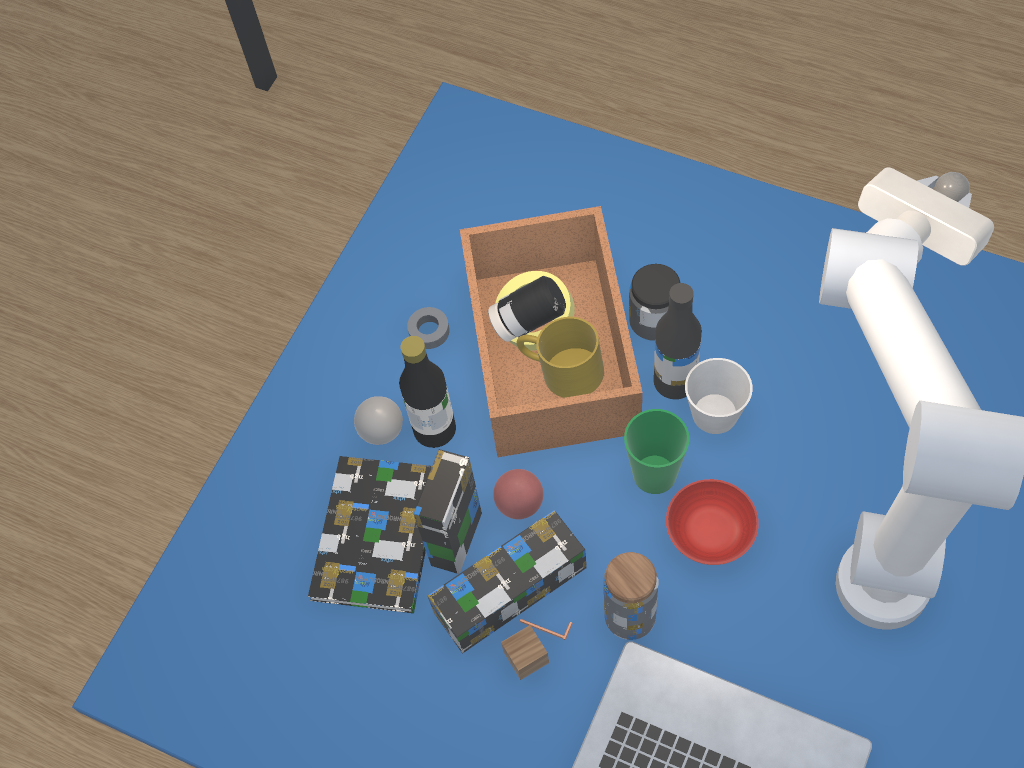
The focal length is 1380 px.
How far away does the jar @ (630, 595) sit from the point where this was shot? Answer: Roughly 1.63 metres.
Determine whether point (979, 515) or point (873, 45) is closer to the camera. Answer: Point (979, 515).
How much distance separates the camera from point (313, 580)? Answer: Roughly 1.81 metres.
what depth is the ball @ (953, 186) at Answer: Roughly 1.70 metres.
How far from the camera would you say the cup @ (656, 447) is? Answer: Roughly 1.85 metres.
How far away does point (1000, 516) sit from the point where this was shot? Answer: Roughly 1.80 metres.
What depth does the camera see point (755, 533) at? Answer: Roughly 1.78 metres.
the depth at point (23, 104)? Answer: Roughly 3.10 metres.
